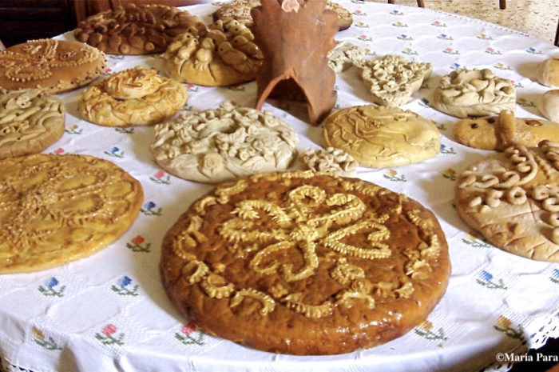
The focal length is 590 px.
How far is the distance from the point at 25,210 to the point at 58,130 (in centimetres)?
51

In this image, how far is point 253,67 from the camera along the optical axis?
2.66 meters

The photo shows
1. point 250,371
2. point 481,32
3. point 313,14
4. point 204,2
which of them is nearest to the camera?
point 250,371

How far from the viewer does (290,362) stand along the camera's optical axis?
4.64ft

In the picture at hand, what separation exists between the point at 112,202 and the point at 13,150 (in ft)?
1.68

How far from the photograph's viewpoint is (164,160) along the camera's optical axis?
2086 millimetres

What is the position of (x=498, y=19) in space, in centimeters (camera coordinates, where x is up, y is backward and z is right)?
(165, -584, 217)

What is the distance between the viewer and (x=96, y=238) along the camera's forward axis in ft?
5.73

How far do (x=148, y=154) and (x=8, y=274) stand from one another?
0.71 m

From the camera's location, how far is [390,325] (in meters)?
1.45

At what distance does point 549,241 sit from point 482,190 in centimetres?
28

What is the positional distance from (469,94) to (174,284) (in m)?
1.46

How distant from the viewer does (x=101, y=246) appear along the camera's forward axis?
174cm

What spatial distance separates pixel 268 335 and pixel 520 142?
1.29 metres

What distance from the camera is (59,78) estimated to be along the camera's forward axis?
257 centimetres

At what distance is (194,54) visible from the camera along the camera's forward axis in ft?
8.77

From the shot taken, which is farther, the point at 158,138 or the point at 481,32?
the point at 481,32

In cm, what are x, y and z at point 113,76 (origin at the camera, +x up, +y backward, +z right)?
(45, -243, -68)

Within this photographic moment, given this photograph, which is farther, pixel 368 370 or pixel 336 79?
pixel 336 79

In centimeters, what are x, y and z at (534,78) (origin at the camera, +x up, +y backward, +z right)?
(48, -267, 115)

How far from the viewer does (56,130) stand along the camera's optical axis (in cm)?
223

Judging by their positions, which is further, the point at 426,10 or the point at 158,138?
the point at 426,10

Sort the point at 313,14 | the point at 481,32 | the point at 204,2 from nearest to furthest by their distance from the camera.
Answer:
the point at 313,14 < the point at 481,32 < the point at 204,2
